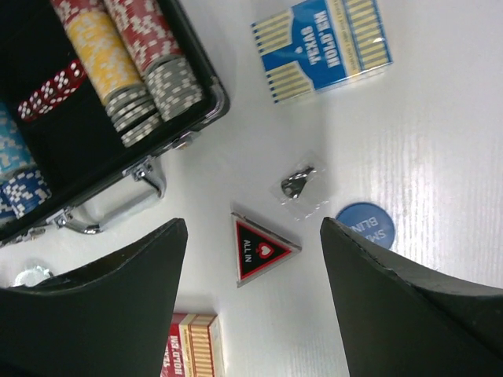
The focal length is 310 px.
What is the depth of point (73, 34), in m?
0.249
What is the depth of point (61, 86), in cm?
28.0
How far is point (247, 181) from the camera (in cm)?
27.6
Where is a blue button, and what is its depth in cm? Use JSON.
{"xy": [367, 219], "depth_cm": 25.3}
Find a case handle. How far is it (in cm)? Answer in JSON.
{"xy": [142, 172], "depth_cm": 26.7}
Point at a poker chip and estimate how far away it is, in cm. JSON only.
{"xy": [27, 190], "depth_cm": 28.8}
